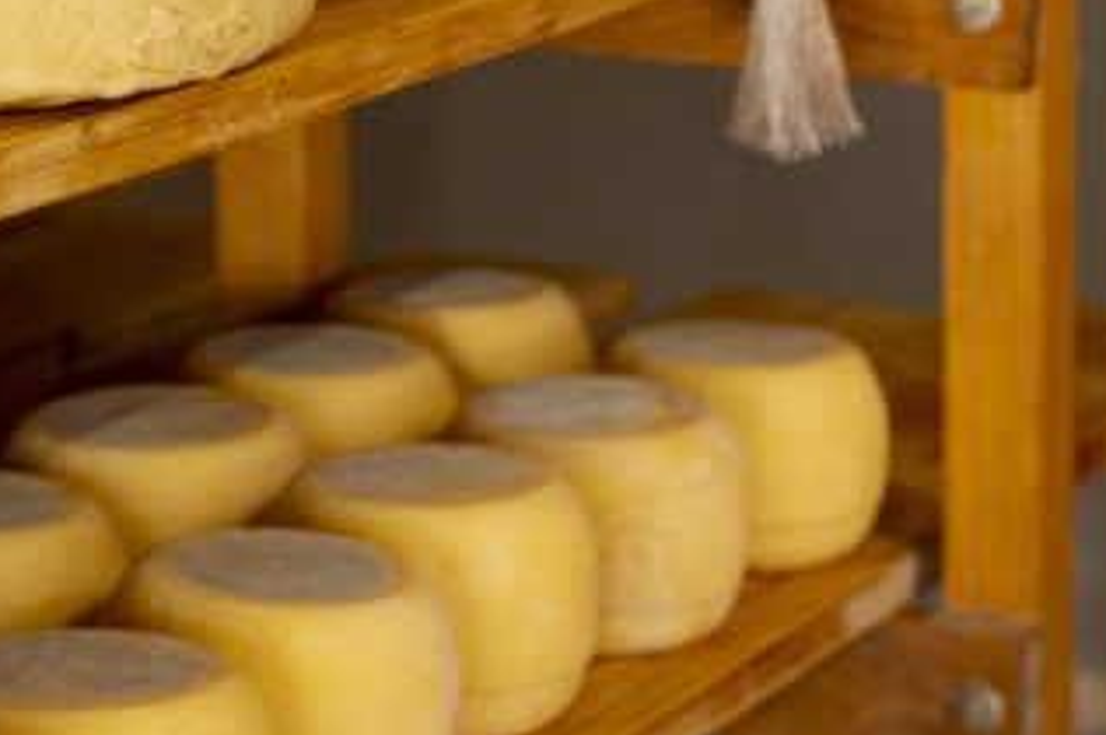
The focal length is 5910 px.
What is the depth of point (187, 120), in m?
1.967
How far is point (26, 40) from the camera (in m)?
1.922
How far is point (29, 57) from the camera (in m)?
1.924
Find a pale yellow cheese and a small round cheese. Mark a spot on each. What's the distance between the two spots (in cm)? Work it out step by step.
Pale yellow cheese: pixel (106, 705), depth ≈ 206.6 cm
Small round cheese: pixel (316, 642), depth ≈ 216.1 cm
Gap in the image plane ≈ 7.3 cm
Depth gap = 216.1 - 206.6 = 9.5 cm
Distance = √(gap in the image plane² + depth gap²) = √(7.3² + 9.5²) = 12.0 cm
